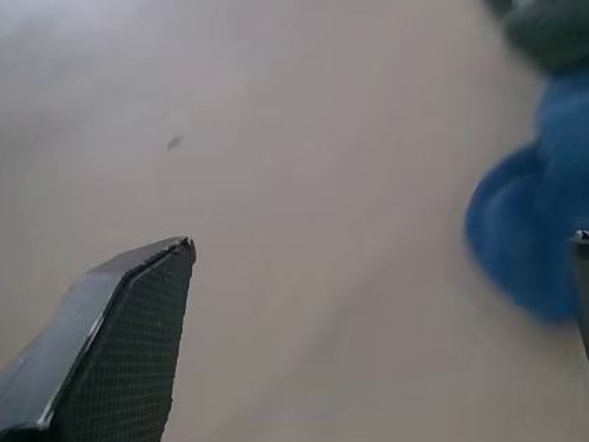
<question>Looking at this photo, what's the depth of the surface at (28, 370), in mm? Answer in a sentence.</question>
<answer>The surface at (28, 370) sits 65 mm from the camera.</answer>
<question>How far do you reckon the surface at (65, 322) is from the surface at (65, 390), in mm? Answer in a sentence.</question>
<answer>The distance separating the surface at (65, 322) and the surface at (65, 390) is roughly 12 mm.</answer>
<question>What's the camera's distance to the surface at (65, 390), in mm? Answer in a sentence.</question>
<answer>From the look of it, the surface at (65, 390) is 61 mm from the camera.</answer>
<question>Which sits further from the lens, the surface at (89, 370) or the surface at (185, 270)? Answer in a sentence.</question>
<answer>Ranking the surface at (185, 270) and the surface at (89, 370) by depth, the farther comes out as the surface at (185, 270).</answer>
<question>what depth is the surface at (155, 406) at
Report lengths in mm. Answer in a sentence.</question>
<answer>Relative to the camera, the surface at (155, 406) sits at a depth of 84 mm.</answer>
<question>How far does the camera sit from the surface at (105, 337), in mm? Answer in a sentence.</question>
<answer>Seen from the camera, the surface at (105, 337) lies at a depth of 68 mm.</answer>
